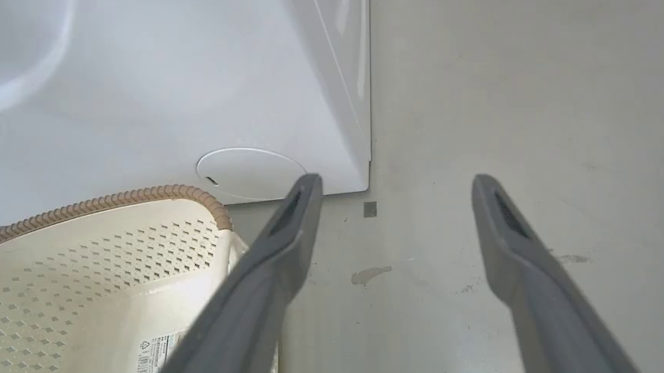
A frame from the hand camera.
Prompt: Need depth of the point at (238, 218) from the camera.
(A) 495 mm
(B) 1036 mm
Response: A

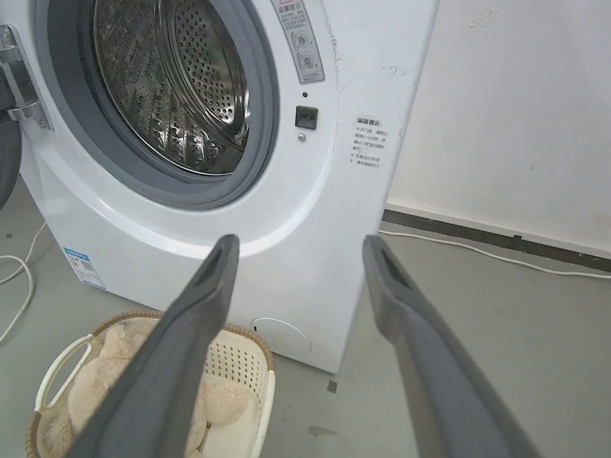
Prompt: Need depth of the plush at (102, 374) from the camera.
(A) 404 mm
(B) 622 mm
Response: A

